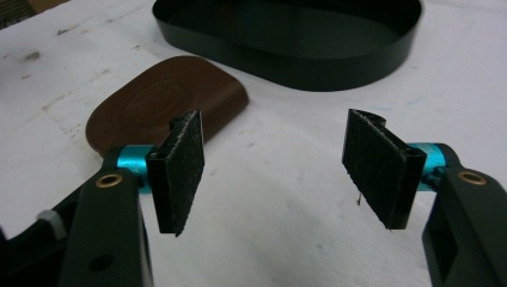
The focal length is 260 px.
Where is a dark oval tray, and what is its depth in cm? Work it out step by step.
Pixel: (330, 44)
Opposite edges: (175, 45), (409, 45)
Apparent span = 409 - 175 = 234 px
True span ~ 22.7 cm
Depth = focal length * true span / apparent span = 260 * 22.7 / 234 = 25.2 cm
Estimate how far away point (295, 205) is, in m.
0.148
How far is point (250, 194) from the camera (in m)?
0.158
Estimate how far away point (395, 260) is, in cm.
12.2
